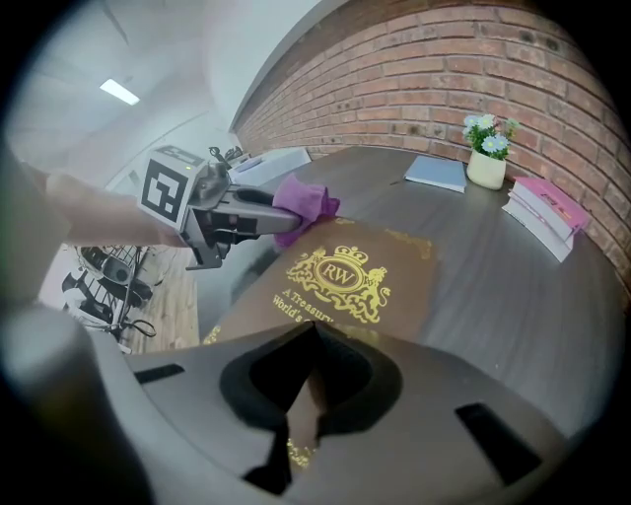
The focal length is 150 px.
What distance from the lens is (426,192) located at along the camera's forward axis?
26.5 cm

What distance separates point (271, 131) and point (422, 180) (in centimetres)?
170.7

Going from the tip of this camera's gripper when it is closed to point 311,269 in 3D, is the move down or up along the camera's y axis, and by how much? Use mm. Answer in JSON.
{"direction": "up", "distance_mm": 33}

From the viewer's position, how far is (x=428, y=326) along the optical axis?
4.61 inches

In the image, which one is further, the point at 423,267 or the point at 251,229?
the point at 251,229

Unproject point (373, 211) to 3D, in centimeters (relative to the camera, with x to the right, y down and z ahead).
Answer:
(10.9, -7.1, 26.2)

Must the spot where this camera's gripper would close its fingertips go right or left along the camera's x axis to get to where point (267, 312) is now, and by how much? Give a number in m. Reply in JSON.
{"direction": "left", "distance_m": 0.036}

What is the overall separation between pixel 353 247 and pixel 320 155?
1.06 meters

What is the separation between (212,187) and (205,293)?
189 millimetres

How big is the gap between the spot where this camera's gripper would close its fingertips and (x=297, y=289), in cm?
3.4

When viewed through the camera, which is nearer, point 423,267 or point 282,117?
point 423,267

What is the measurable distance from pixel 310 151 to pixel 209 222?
1.17 m

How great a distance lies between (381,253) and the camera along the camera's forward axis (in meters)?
0.14

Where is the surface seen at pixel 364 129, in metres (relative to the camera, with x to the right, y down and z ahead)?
(0.237, -0.576, 0.578)

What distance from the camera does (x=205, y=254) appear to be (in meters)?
0.18

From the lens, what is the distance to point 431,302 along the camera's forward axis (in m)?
0.13

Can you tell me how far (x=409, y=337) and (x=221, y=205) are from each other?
21.0cm

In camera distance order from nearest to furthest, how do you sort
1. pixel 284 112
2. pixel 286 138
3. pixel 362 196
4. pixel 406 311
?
pixel 406 311 < pixel 362 196 < pixel 284 112 < pixel 286 138

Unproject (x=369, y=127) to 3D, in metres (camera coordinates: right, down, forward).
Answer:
(0.252, -0.565, 0.550)

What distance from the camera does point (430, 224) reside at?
8.06 inches

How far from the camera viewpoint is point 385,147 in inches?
21.77

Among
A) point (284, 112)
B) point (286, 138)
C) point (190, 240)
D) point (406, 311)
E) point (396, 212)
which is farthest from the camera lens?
point (286, 138)

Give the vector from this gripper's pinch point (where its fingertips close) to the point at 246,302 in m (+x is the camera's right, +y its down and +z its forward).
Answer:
(-0.062, 0.001, 0.032)

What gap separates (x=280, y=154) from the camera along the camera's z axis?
3.523ft

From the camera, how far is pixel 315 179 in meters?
0.45

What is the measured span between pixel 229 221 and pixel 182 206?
0.167 ft

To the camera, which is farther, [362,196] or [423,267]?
[362,196]
